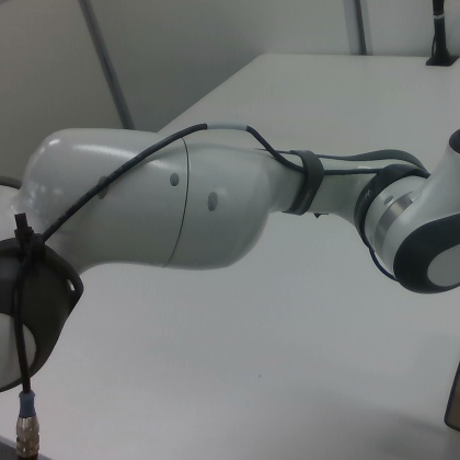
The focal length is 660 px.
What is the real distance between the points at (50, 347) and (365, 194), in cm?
34.1
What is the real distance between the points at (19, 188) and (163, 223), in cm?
15.7
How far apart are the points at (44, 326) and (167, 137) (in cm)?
17.0
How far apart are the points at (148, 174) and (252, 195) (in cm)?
8.4
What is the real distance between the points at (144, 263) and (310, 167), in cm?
20.6
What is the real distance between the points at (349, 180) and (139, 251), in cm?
25.8
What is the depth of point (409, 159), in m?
0.713
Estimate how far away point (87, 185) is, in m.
0.482
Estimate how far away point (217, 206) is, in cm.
51.2
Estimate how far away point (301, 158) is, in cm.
66.1
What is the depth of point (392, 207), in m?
0.643
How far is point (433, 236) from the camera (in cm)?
60.6
